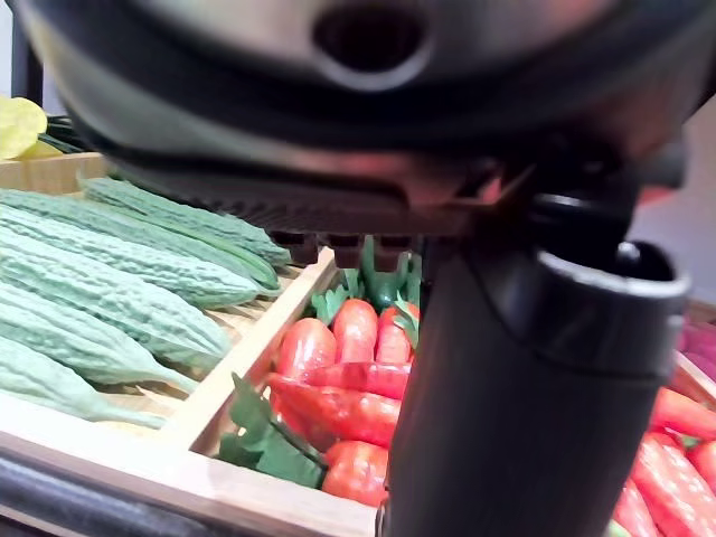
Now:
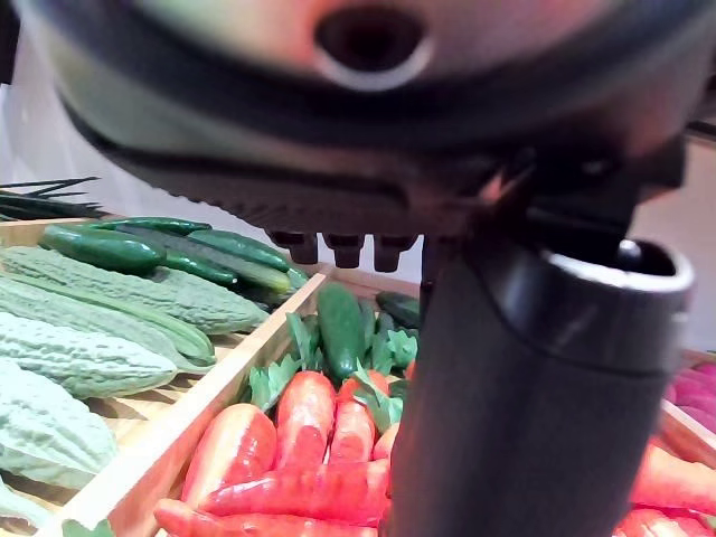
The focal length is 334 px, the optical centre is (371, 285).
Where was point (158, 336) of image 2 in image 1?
[235, 263]
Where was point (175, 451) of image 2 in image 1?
[269, 347]
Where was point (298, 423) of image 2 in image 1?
[351, 336]
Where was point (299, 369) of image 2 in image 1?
[348, 297]
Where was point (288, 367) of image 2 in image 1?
[340, 295]
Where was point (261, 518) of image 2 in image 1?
[337, 389]
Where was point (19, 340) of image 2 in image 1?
[136, 260]
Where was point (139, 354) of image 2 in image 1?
[229, 275]
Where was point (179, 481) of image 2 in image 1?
[271, 369]
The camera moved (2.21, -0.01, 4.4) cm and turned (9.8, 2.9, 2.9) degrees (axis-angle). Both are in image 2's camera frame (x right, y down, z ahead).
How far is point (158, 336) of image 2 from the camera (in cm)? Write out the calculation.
Match in image 1: (235, 263)
Lens distortion: small
With the camera's turn undone = (235, 263) rotated by (-9.8, -2.9, -2.9) degrees = (215, 328)
Parallax in x = 215 − 158 = 57 px
Pixels from centre = 215 − 371 = -156 px
Depth = (focal length × move right − pixels from centre × move ahead) ÷ parallax = (334 × 2.21 − (-156) × 4.4) ÷ 57 = (738.14 − (-686.4)) ÷ 57 = 1424.54 ÷ 57 = 25.0 cm
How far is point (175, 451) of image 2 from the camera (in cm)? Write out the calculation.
Match in image 1: (269, 347)
Lens distortion: small
With the camera's turn undone = (269, 347) rotated by (-9.8, -2.9, -2.9) degrees = (250, 416)
Parallax in x = 250 − 175 = 75 px
Pixels from centre = 250 − 371 = -121 px
Depth = (focal length × move right − pixels from centre × move ahead) ÷ parallax = (334 × 2.21 − (-121) × 4.4) ÷ 75 = (738.14 − (-532.4)) ÷ 75 = 1270.54 ÷ 75 = 16.9 cm
